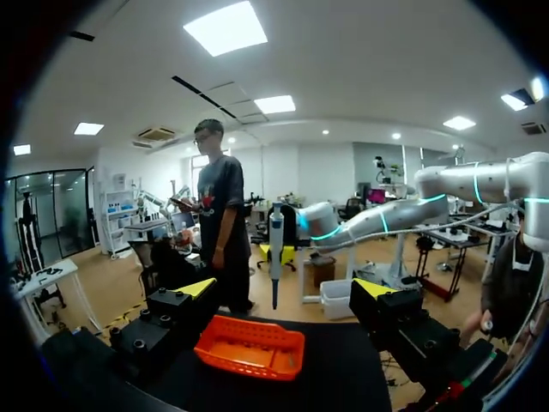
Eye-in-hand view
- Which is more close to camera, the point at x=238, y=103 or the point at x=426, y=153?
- The point at x=238, y=103.
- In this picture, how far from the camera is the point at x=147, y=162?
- 3.94 m.
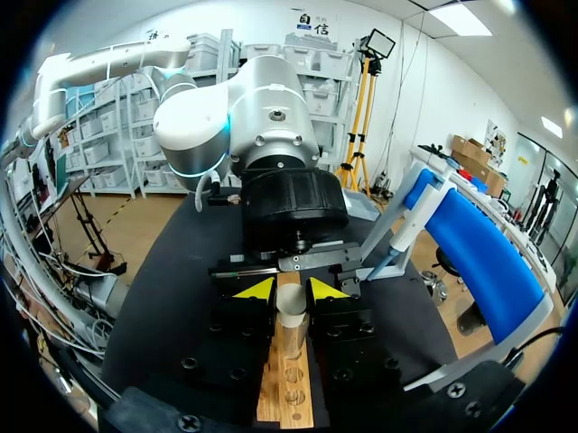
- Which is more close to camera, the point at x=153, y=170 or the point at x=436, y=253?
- The point at x=436, y=253.
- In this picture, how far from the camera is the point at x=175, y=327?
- 0.25 m.
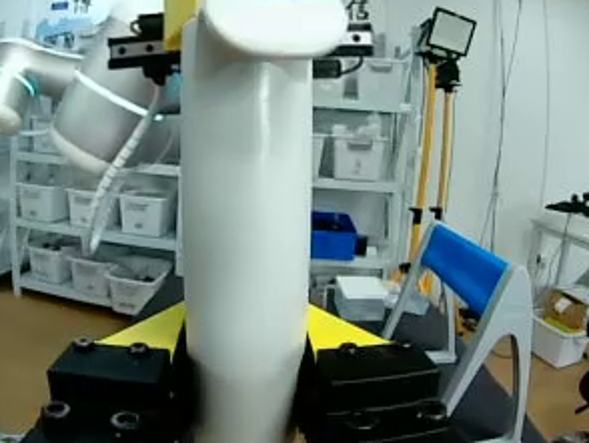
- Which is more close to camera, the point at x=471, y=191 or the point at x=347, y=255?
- The point at x=347, y=255.
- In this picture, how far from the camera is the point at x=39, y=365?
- 1.69 m.
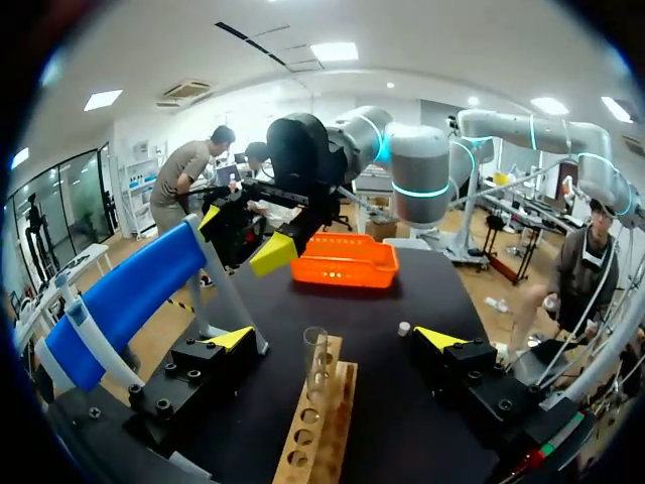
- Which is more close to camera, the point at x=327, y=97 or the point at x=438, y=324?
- The point at x=438, y=324.
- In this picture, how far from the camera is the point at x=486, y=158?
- 0.46 m.
